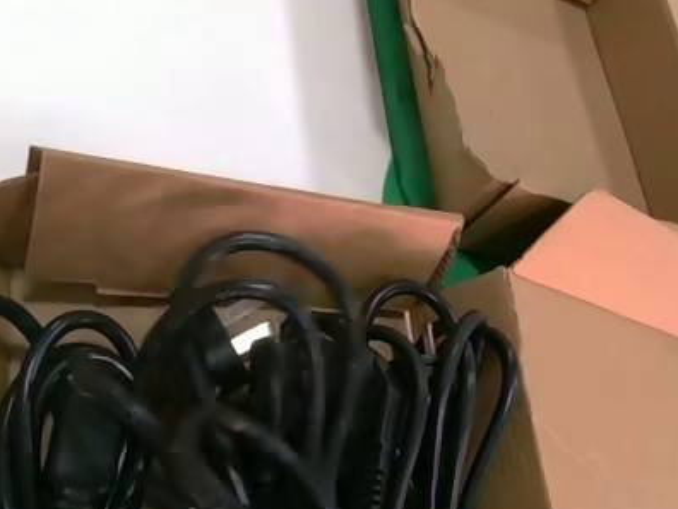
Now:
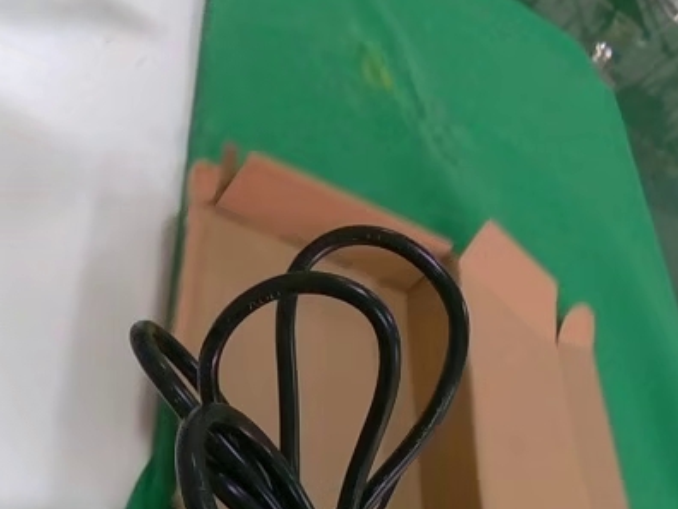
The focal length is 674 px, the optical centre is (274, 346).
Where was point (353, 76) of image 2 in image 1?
out of view
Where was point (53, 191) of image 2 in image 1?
out of view
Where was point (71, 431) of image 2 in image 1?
[314, 122]
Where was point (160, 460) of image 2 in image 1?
[402, 148]
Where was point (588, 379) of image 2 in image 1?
out of view
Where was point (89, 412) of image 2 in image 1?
[326, 106]
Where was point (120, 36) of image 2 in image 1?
out of view
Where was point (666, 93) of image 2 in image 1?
out of view
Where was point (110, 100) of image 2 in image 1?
out of view
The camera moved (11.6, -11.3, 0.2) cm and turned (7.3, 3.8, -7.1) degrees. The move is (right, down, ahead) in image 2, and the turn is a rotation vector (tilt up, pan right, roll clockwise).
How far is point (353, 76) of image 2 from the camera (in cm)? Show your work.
Match in image 1: out of view, so can't triangulate
Depth by eye ≈ 60.9 cm
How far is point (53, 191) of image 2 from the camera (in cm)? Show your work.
Match in image 1: out of view, so can't triangulate
Depth by eye ≈ 41.1 cm
